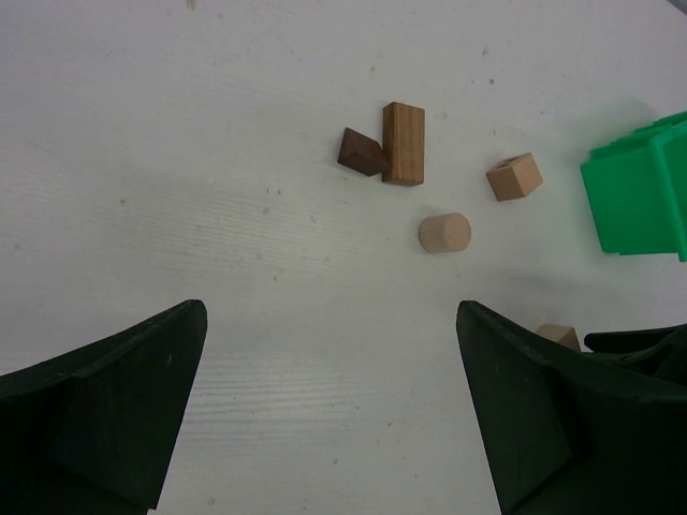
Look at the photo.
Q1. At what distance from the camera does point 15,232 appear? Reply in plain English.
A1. From the lens, point 15,232 is about 213 mm away.

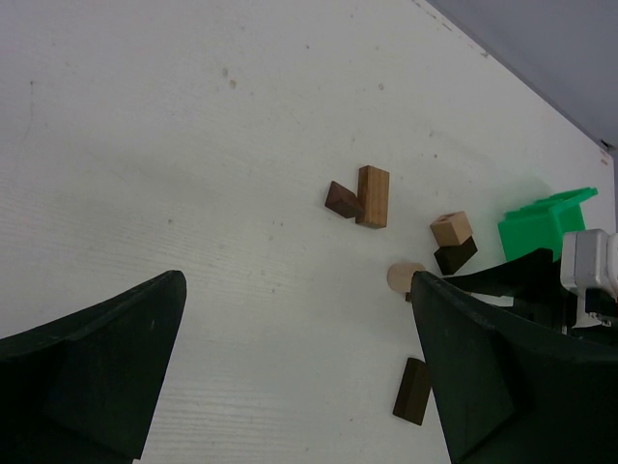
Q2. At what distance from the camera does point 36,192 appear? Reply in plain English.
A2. From the lens, point 36,192 is about 236 mm away.

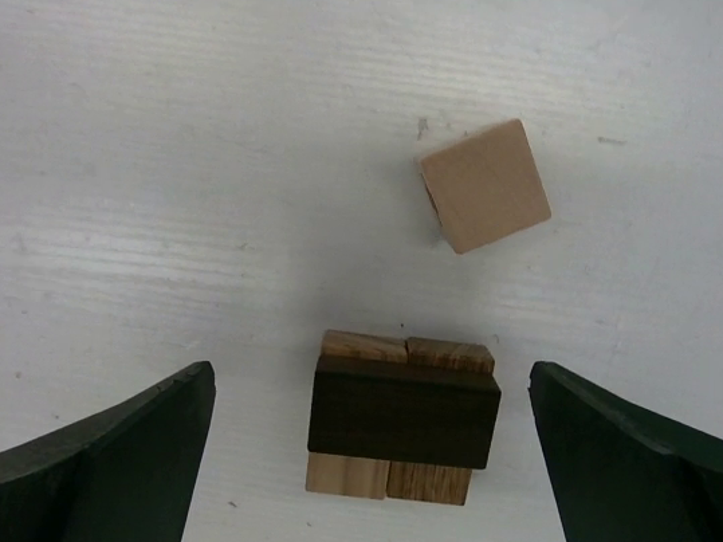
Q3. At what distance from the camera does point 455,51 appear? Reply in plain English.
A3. From the lens, point 455,51 is about 167 mm away.

